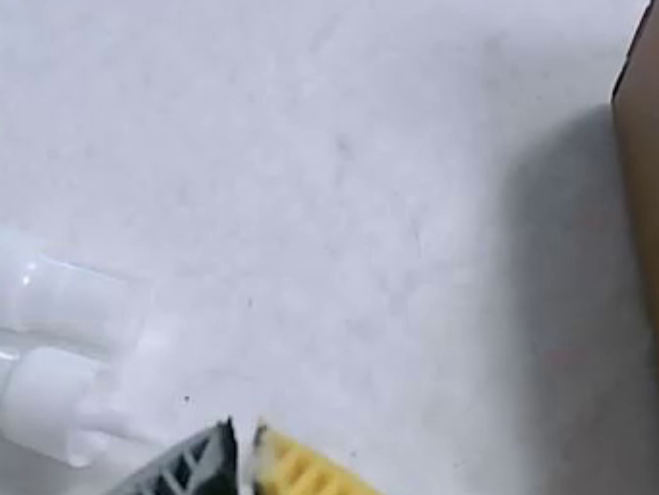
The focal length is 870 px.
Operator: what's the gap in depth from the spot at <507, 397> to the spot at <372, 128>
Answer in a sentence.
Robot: That's about 4.9 cm.
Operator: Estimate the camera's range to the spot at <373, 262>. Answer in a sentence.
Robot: It's roughly 26.4 cm from the lens.
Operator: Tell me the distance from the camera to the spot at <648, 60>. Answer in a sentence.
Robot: I'd say 26.4 cm.
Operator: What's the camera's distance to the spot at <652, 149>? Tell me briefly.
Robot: About 25.8 cm.
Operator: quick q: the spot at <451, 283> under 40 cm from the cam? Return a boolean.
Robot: True
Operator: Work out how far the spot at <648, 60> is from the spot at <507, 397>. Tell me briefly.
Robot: Estimated: 10.7 cm.
